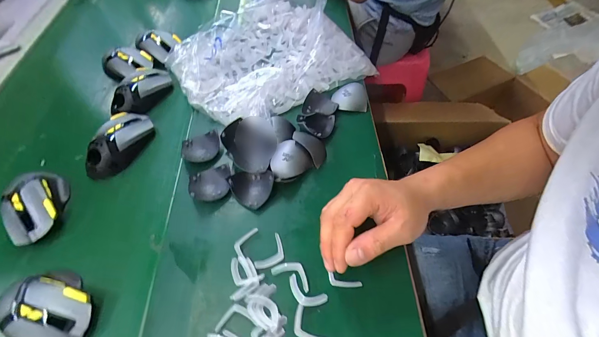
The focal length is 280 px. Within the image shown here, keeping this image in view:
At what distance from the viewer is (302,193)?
15.43 inches

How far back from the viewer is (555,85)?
1121 mm

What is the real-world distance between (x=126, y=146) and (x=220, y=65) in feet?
0.700

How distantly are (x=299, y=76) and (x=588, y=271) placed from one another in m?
0.429

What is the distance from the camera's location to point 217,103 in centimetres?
45.5

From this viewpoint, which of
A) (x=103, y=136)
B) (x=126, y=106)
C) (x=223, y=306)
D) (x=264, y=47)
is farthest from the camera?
(x=264, y=47)

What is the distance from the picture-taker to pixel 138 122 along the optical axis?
0.455 metres

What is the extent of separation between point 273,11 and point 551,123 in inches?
20.10

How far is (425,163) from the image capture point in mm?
861

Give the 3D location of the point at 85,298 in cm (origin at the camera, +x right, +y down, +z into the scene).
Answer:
(-23.6, 14.3, 31.3)

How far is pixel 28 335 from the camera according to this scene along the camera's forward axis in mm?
288

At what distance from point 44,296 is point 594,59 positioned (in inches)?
66.66

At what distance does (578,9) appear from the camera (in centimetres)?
144.9

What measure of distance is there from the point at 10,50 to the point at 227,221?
2.085ft

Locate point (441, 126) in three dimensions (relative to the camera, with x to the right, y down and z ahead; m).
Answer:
(0.426, -0.125, 0.851)

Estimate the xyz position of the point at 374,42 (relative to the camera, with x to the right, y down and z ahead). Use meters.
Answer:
(0.213, -0.358, 0.808)

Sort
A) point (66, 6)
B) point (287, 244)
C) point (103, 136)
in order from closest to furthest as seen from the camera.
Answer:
point (287, 244) < point (103, 136) < point (66, 6)

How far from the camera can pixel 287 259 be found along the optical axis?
340mm

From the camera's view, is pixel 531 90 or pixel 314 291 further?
pixel 531 90

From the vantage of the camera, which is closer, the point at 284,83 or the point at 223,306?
the point at 223,306

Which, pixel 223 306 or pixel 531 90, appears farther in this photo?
pixel 531 90

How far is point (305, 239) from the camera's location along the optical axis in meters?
0.360

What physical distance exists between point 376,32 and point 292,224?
64.7 centimetres
